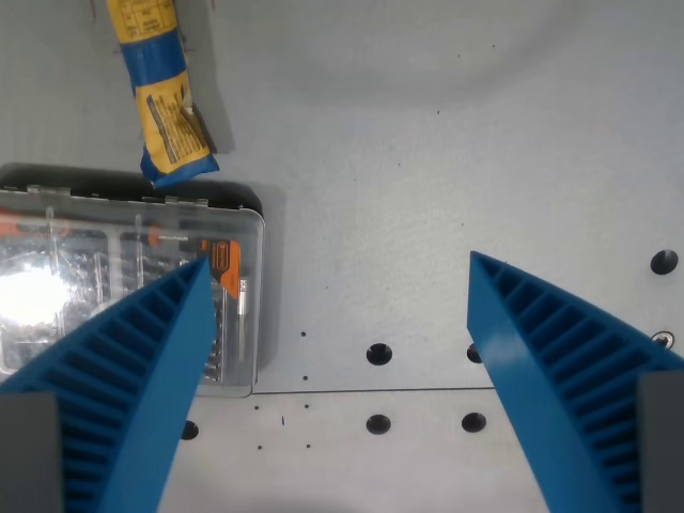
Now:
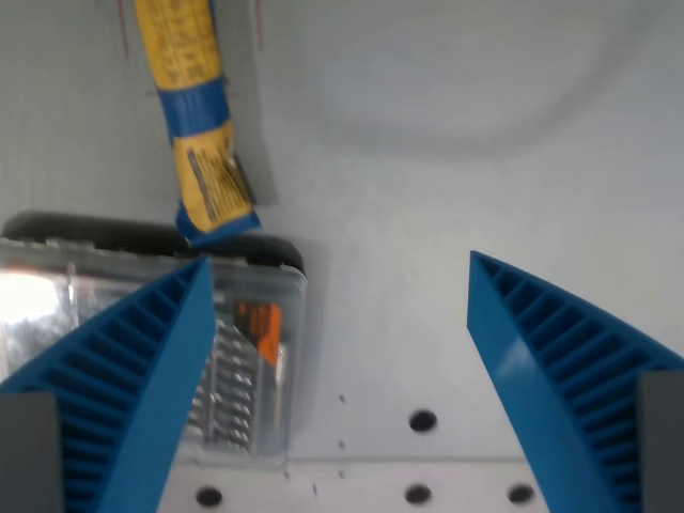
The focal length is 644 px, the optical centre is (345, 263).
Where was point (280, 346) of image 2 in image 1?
[241, 281]
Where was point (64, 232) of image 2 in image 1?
[43, 181]
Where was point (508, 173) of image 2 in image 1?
[442, 118]
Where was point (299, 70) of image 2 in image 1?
[248, 25]
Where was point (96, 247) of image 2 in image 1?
[72, 194]
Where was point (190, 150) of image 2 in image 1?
[150, 97]
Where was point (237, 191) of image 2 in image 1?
[195, 136]
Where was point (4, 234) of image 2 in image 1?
out of view
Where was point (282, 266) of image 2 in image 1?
[241, 208]
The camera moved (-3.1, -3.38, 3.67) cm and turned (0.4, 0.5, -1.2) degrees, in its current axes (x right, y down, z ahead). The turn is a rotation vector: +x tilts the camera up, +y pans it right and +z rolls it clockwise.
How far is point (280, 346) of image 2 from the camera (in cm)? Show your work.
Same point in image 1: (241, 281)
Lens distortion: small
Corrected for the turn = (241, 281) rotated by (-0.4, -0.5, 1.2) degrees = (235, 283)
Shift in y = 283 − 346 = -63 px
Pixels from centre = 283 − 263 = 20 px
Depth = (focal length × move down − pixels from centre × move ahead) ÷ shift = (644 × (-3.38) − 20 × 3.67) ÷ (-63) = (-2176.72 − 73.4) ÷ (-63) = -2250.12 ÷ (-63) = 35.7 cm
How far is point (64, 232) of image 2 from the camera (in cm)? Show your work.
Same point in image 1: (43, 181)
Lens distortion: small
Corrected for the turn = (43, 181) rotated by (-0.4, -0.5, 1.2) degrees = (38, 179)
Shift in y = 179 − 232 = -53 px
Pixels from centre = 179 − 263 = -84 px
Depth = (focal length × move down − pixels from centre × move ahead) ÷ shift = (644 × (-3.38) − (-84) × 3.67) ÷ (-53) = (-2176.72 − (-308.28)) ÷ (-53) = -1868.44 ÷ (-53) = 35.3 cm
